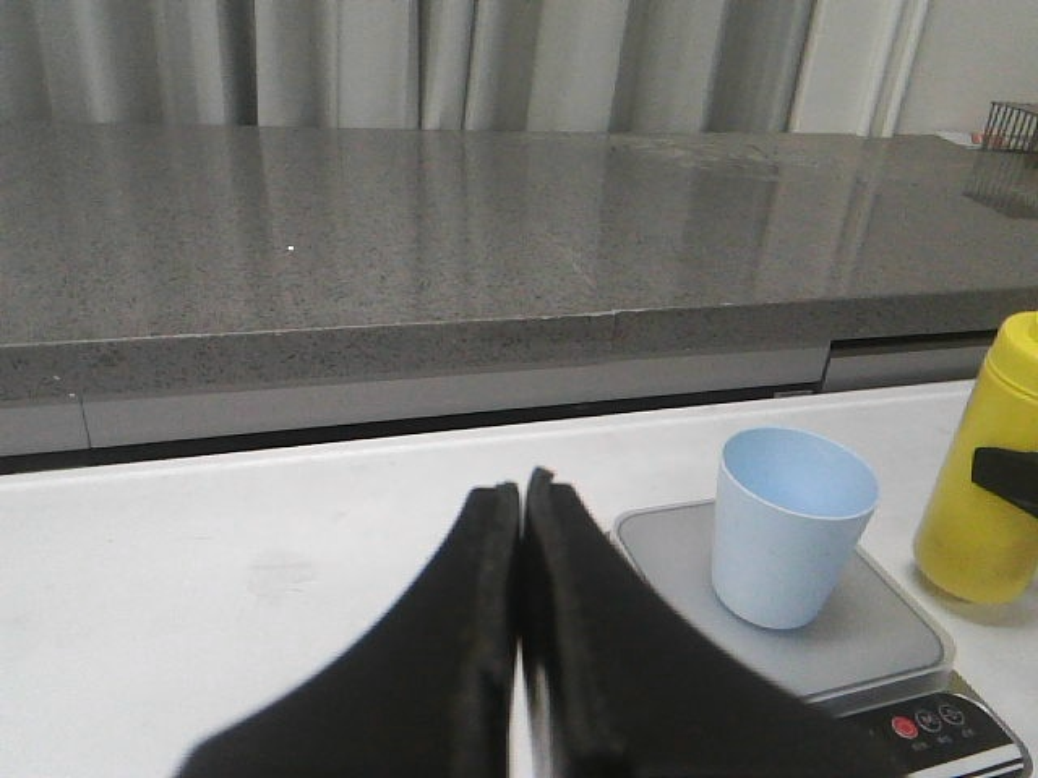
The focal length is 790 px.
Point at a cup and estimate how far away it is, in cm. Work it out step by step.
Location: (798, 495)
Opposite edges: (731, 612), (819, 437)
Apparent size = sqrt((819 - 731)**2 + (612 - 437)**2) = 196 px
Actual size ~ 10.0 cm
Distance = focal length * actual size / apparent size = 790 * 10.0 / 196 = 40.3 cm
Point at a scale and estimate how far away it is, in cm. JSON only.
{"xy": [870, 660], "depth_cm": 39.2}
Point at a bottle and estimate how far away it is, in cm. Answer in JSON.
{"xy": [978, 530], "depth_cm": 43.8}
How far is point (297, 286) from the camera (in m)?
0.593
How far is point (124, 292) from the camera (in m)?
0.562
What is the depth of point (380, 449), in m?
0.580
